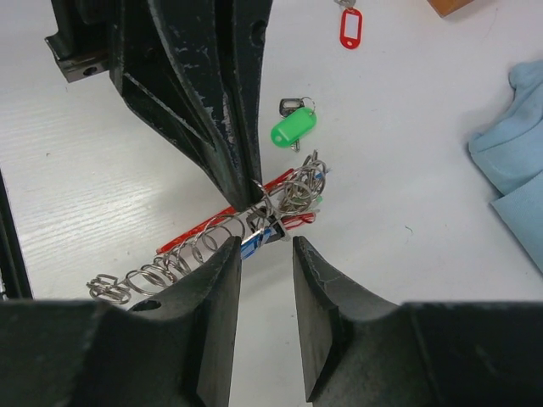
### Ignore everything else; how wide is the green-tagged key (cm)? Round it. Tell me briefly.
2 centimetres wide.

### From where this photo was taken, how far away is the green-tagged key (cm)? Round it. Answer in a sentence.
The camera is 30 centimetres from the green-tagged key.

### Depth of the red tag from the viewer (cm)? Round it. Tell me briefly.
About 35 centimetres from the camera.

